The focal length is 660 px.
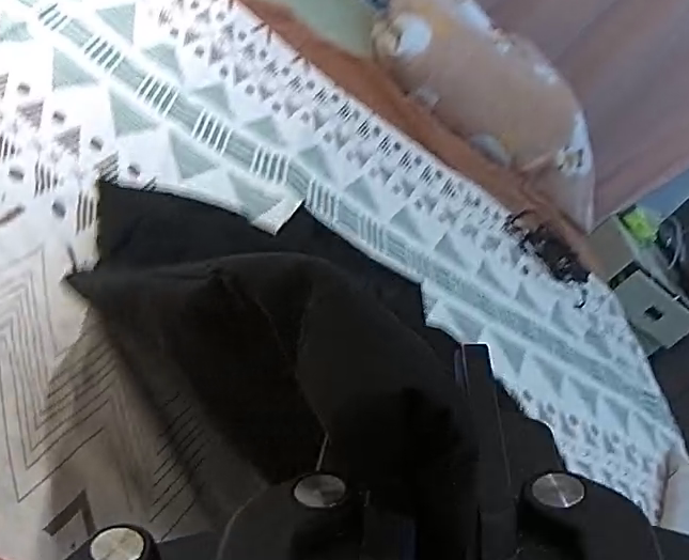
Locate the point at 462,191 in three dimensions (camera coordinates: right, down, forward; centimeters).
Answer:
(19.4, -14.5, 107.0)

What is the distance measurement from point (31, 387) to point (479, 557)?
35.8 cm

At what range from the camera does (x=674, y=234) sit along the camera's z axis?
1.910 m

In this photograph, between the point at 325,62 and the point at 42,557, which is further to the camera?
the point at 325,62

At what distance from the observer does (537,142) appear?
4.329 ft

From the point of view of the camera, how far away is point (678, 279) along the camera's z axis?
1.875 metres

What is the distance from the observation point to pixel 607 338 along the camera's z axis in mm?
1075

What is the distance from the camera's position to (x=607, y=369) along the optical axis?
992 millimetres

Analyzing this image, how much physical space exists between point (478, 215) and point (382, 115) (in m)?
0.229

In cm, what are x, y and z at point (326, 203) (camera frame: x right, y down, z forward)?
(-2.2, -9.1, 78.4)

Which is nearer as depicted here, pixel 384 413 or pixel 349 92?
pixel 384 413

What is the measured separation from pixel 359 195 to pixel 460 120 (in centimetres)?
51.0

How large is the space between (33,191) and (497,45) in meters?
1.093

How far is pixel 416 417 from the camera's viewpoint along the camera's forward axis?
0.094 m

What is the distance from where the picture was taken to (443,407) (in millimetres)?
94

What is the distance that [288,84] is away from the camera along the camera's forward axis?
924 millimetres

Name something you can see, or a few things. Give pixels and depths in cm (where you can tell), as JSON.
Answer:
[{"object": "large black garment", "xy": [265, 325]}, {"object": "orange pillow", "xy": [489, 79], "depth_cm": 126.7}]

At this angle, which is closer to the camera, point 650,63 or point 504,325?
point 504,325
